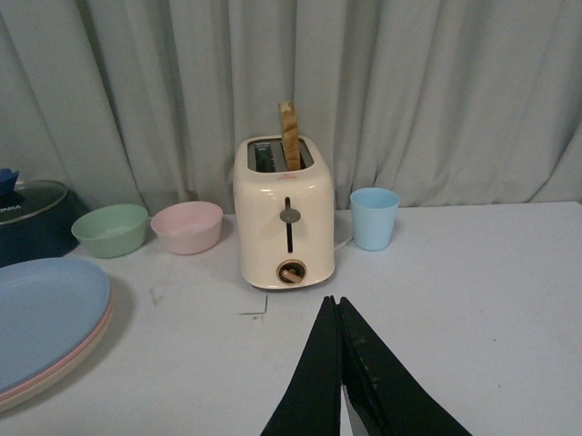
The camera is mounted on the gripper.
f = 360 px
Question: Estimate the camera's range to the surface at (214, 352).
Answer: about 16.4 inches

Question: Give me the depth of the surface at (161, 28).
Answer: about 20.3 inches

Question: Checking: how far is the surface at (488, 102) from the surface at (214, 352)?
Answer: about 22.3 inches

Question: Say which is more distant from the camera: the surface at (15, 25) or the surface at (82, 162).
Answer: the surface at (82, 162)

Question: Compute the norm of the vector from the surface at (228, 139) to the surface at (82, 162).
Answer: about 10.2 inches

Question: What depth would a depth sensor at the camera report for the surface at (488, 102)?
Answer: about 23.1 inches

